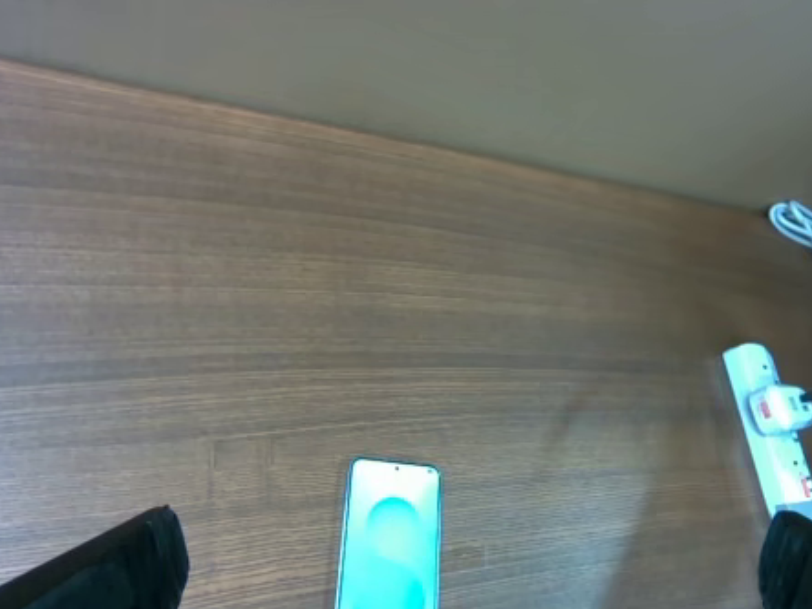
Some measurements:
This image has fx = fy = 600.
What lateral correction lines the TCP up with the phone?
left by 0.063 metres
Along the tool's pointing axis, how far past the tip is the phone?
0.225 metres
